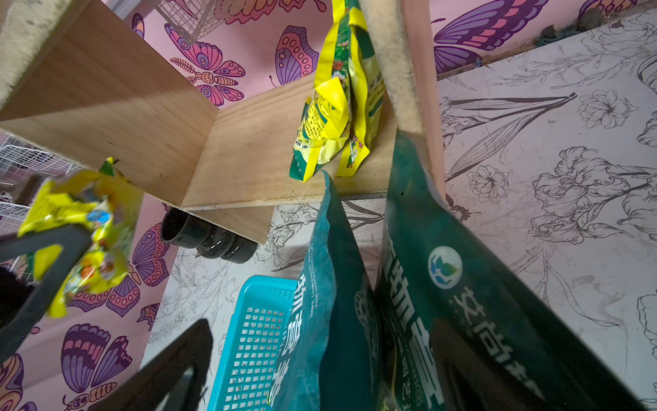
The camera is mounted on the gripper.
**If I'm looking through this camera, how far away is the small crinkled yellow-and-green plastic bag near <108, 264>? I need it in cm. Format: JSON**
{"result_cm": 16.2}

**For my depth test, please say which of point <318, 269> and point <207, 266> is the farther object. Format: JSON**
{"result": "point <207, 266>"}

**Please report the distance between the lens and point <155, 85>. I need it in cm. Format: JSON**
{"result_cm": 35.8}

